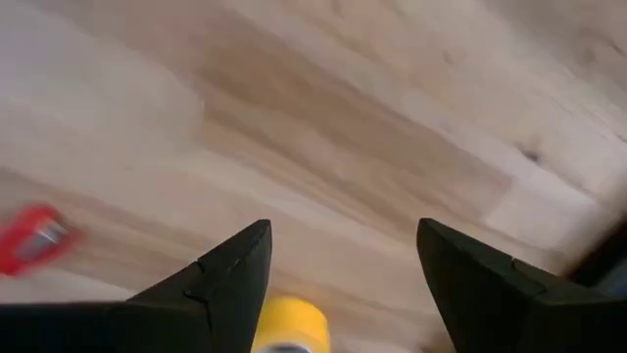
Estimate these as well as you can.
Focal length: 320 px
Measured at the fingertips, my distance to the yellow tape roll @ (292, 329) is 4.5in.
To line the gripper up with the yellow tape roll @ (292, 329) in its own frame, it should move 1.1in to the left and 3.9in down.
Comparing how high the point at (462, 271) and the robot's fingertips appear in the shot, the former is lower.
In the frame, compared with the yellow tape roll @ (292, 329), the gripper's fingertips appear higher.
